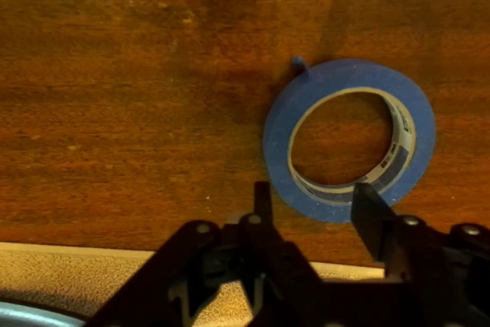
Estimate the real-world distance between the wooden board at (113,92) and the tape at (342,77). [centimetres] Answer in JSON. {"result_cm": 14.0}
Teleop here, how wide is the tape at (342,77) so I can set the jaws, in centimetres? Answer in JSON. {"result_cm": 11.4}
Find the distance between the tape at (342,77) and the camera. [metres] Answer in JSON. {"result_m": 0.198}
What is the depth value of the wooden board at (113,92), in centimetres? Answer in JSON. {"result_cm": 21.3}
